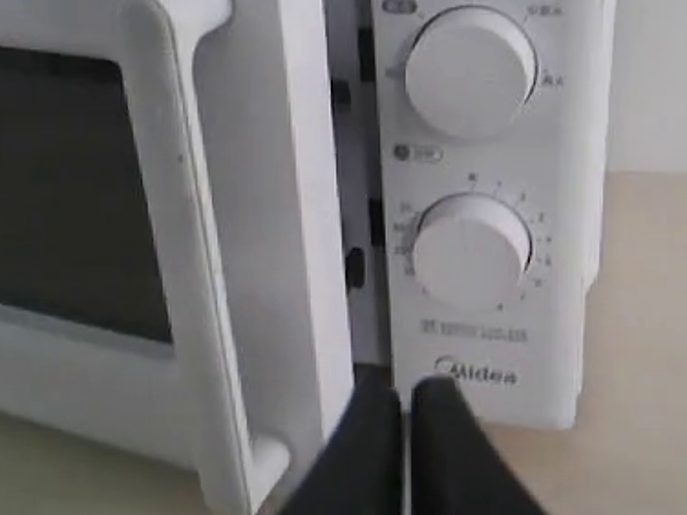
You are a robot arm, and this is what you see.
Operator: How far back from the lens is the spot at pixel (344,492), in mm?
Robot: 88
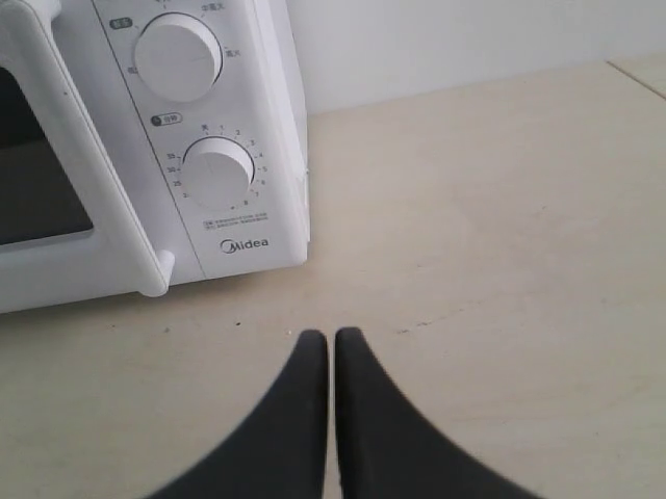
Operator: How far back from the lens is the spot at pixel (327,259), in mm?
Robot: 431
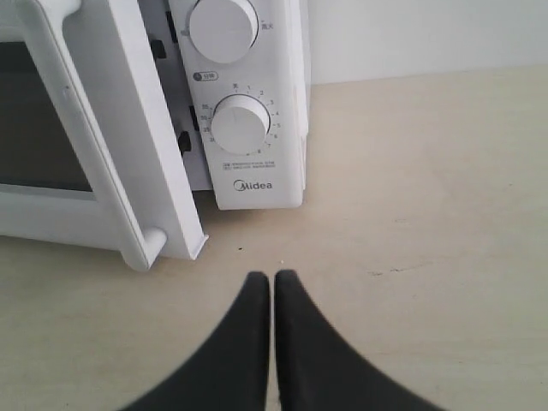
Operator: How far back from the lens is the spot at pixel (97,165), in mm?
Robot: 268
